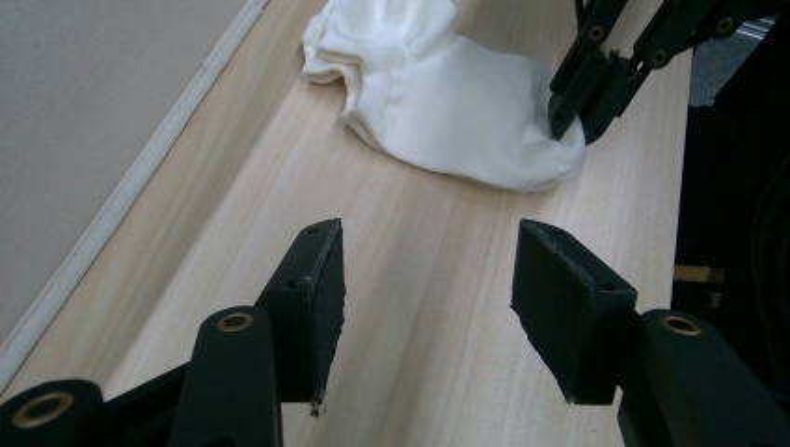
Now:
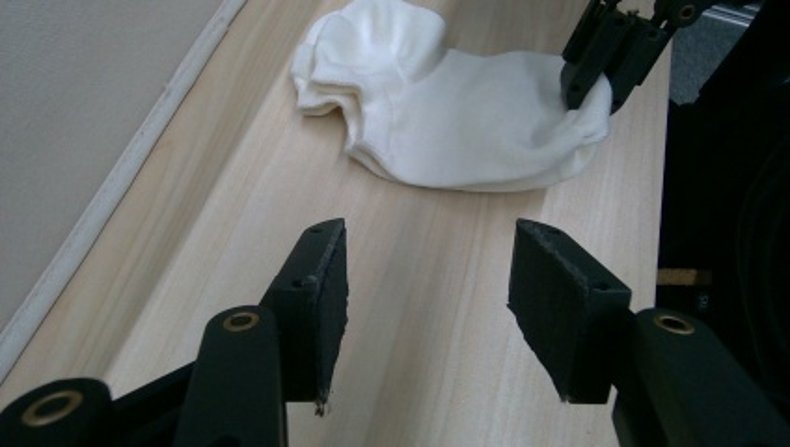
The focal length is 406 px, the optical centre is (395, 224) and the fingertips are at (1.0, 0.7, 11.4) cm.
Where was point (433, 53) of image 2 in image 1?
[441, 35]
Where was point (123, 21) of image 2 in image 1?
out of view
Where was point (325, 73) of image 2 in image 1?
[331, 42]
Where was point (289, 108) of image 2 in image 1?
[299, 76]
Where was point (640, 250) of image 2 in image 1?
[657, 241]
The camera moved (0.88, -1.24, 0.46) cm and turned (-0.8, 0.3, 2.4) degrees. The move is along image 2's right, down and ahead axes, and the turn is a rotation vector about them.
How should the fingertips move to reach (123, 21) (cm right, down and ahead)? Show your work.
Same point in image 1: out of view, so can't triangulate
Depth ≈ 15.9 cm
Right of the camera = (x − centre x) × depth ÷ focal length = (123 − 395) × 15.9 ÷ 406 = -10.7 cm
Down from the camera = (y − centre y) × depth ÷ focal length = (21 − 224) × 15.9 ÷ 406 = -8.0 cm
Offset = (right, down, depth) − fingertips = (-10.7, -8.0, 15.9) − (1.0, 0.7, 11.4) = (-11.7, -8.7, 4.5) cm
Between the fingers? no
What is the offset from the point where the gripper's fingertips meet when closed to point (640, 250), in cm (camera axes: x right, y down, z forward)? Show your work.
Same point in image 1: (657, 241)
Lens distortion: small
Without the rotation = (657, 241) rotated by (0.8, -0.3, -2.4) degrees = (654, 224)
Shift in y = 224 − 250 = -26 px
Pixels from centre = 224 − 224 = 0 px
Depth = (focal length × move down − pixels from centre × move ahead) ÷ shift = (406 × (-1.24) − 0 × 0.46) ÷ (-26) = (-503.44 − 0) ÷ (-26) = -503.44 ÷ (-26) = 19.4 cm
Right of the camera ≈ 11.9 cm
Down from the camera ≈ 1.3 cm
Offset = (right, down, depth) − fingertips = (11.9, 1.3, 19.4) − (1.0, 0.7, 11.4) = (10.9, 0.6, 8.0) cm
Between the fingers? no
